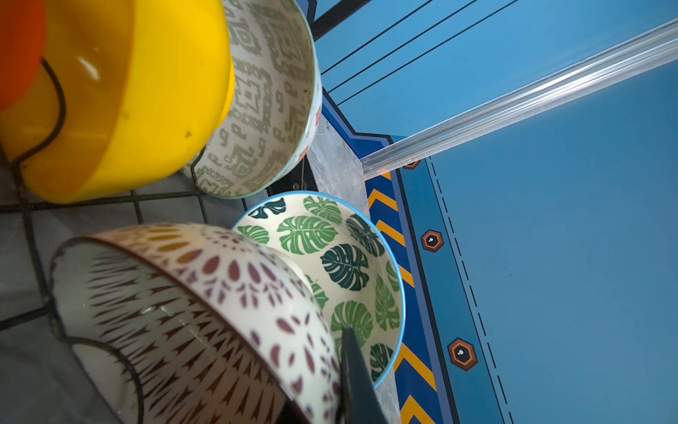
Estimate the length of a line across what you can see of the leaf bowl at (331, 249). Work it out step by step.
Physical size: about 10.5 cm
Edge pixels: (276, 195), (401, 341)
Size in pixels = sqrt((401 - 276)^2 + (341 - 195)^2) = 192 px
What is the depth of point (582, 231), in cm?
39.5
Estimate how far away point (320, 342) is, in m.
0.066
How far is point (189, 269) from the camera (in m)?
0.056
